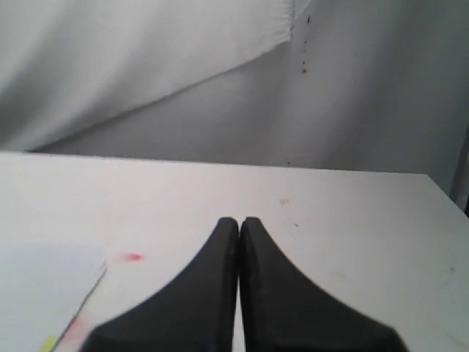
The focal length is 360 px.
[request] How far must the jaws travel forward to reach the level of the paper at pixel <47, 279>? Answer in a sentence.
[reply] Depth-wise, along the approach, the paper at pixel <47, 279> lies in front of the fingers by 23.5 centimetres.
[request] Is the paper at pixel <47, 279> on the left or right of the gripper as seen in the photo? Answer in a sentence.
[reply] With the gripper as reference, the paper at pixel <47, 279> sits to the left.
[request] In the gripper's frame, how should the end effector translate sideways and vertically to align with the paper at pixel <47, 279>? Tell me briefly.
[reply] Shift 20.5 centimetres to the left and 19.0 centimetres down.
